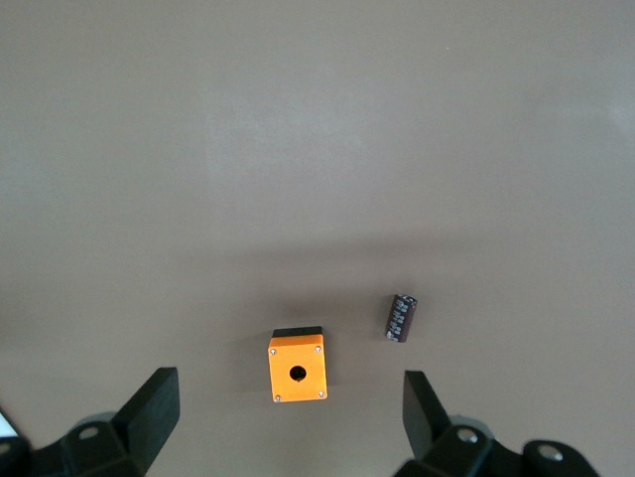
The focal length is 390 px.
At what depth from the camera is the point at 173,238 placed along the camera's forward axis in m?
0.53

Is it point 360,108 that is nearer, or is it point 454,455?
point 454,455

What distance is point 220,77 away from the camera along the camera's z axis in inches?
19.72

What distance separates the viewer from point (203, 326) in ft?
1.81

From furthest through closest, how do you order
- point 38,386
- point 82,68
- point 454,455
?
point 38,386 > point 82,68 > point 454,455

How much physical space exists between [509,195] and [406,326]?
231 mm

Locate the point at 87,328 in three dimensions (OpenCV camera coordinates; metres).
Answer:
(-0.337, 0.128, 0.552)

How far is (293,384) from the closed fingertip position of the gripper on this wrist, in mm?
363

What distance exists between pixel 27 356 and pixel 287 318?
386mm

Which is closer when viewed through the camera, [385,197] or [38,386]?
[385,197]

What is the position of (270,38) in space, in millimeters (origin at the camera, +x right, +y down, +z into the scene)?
(-64, -261, 494)

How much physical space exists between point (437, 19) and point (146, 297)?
0.55 meters

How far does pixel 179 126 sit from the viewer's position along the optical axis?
510mm

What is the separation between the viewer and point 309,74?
0.50 metres

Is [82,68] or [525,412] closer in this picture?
[82,68]

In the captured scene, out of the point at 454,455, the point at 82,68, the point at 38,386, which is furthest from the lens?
the point at 38,386

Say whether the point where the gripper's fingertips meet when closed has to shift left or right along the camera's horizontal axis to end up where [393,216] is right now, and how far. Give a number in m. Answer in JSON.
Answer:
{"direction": "right", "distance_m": 0.112}

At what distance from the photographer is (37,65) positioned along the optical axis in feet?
1.63

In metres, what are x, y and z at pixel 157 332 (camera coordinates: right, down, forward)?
(-0.236, 0.134, 0.554)

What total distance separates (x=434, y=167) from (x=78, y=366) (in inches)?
23.05

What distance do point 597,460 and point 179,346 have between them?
0.66 metres

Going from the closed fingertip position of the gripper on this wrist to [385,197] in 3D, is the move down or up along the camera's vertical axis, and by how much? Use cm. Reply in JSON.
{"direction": "up", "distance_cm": 11.8}

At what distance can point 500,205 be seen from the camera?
0.53 metres

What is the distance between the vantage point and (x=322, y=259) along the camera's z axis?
0.54 metres

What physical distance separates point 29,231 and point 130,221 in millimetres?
143

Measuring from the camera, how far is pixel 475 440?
10.1cm

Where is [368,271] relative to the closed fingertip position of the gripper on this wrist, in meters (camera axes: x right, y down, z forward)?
(0.079, -0.015, 0.379)
